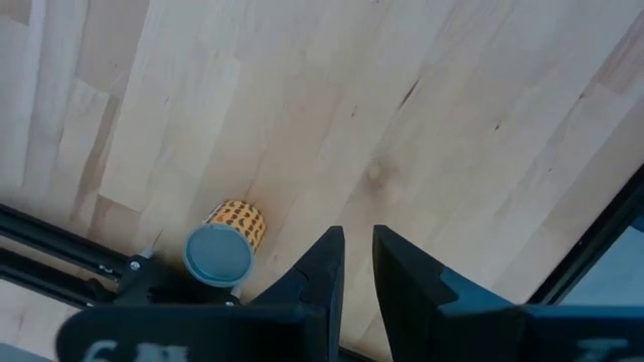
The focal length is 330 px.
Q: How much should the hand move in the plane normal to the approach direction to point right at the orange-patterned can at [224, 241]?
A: 3.9 inches to the left, then 3.6 inches down
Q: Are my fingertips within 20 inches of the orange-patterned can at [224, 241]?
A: yes
